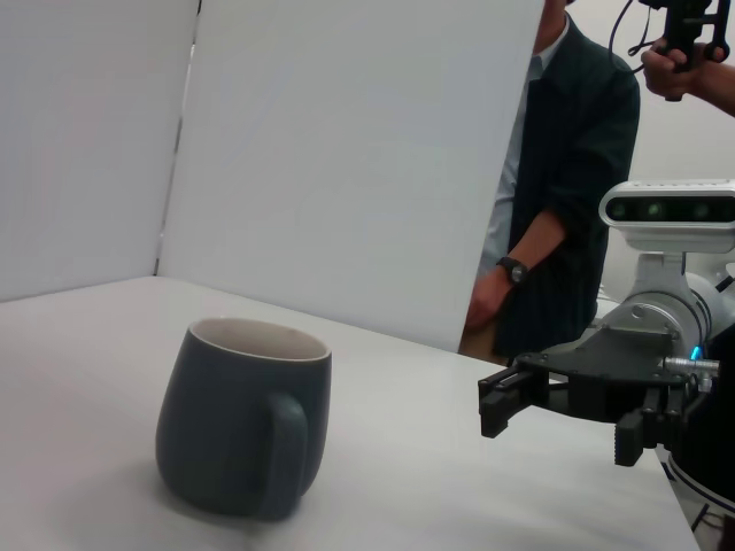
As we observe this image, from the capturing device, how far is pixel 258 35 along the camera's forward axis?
840mm

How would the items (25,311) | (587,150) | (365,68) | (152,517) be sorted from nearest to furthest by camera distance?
(152,517) → (25,311) → (365,68) → (587,150)

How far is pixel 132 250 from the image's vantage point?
83.7 cm

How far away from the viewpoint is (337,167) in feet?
2.72

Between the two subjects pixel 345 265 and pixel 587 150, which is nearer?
pixel 345 265

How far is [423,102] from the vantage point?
796 millimetres

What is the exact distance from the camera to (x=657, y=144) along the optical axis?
1942 millimetres

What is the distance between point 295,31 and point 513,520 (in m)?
0.62

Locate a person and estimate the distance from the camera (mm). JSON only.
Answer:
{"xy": [563, 184], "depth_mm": 1438}

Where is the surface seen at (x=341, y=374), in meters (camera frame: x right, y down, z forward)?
(-0.017, 0.089, 0.642)

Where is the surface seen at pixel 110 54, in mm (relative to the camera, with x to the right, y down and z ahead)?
(-252, -228, 717)

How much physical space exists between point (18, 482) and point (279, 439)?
13.3 centimetres

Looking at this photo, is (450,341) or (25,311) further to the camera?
(450,341)

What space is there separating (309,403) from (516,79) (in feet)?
1.71

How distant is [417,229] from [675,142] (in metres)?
1.41

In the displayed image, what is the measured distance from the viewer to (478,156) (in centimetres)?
78.6

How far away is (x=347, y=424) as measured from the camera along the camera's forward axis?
524mm

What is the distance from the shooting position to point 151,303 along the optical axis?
2.508 ft
